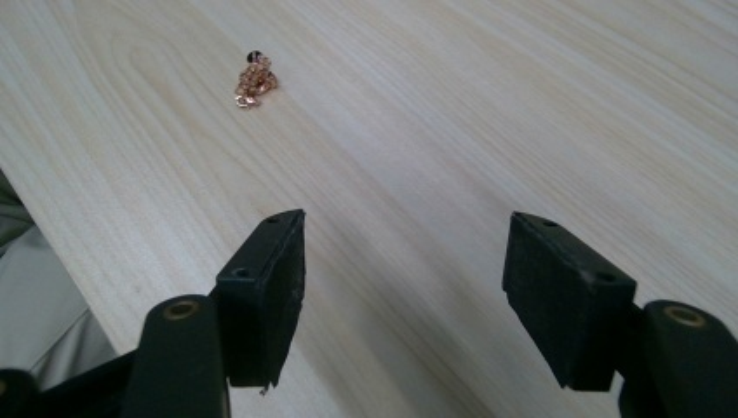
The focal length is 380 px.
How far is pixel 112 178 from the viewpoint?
0.151 meters

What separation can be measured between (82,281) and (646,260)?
20.1cm

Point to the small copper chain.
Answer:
(254, 79)

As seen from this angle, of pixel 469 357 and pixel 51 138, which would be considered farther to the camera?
pixel 51 138

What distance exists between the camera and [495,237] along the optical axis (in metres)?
0.134

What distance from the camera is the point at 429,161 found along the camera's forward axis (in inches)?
5.71

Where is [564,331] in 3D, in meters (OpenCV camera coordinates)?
(0.038, 0.024, 0.073)

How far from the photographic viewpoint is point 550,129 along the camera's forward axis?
146 mm

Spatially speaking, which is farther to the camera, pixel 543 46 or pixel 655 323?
pixel 543 46

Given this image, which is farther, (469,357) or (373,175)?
(373,175)

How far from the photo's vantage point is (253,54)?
165mm

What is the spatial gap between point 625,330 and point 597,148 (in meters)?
0.097

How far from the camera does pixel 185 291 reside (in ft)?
0.442

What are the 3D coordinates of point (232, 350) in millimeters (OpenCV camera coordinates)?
(-25, 26, 69)

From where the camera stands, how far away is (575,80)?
15.3 centimetres

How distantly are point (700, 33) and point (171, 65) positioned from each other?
0.225m

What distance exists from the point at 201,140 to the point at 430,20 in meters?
0.112

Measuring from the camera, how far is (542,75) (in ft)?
0.507
